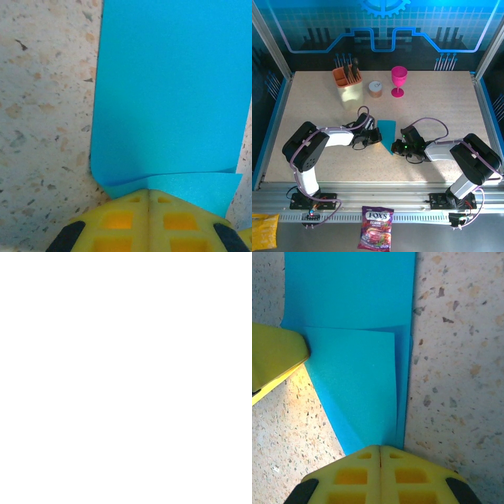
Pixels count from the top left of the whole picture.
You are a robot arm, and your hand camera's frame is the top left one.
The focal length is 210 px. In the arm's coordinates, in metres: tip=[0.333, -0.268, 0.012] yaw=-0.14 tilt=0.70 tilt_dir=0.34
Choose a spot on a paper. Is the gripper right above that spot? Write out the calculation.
Paper: at (176, 89)
Where the gripper would land: (145, 198)
Gap right in the image ~ 0.016 m
Gap up in the image ~ 0.051 m
Image right, in the arm's axes = (cos(yaw), sin(yaw)) = (cos(-0.14), sin(-0.14)) = (0.990, -0.140)
Image up, in the arm's axes = (-sin(yaw), cos(yaw)) = (0.140, 0.990)
Move = gap right * image right + gap up * image up = 0.016 * (0.990, -0.140) + 0.051 * (0.140, 0.990) = (0.023, 0.048) m
New position = tip + move = (0.333, -0.268) + (0.023, 0.048) = (0.356, -0.220) m
Length of the move = sqrt(0.023**2 + 0.048**2) = 0.053 m
Lined up (within 0.02 m)? 0.053 >= 0.02, so no
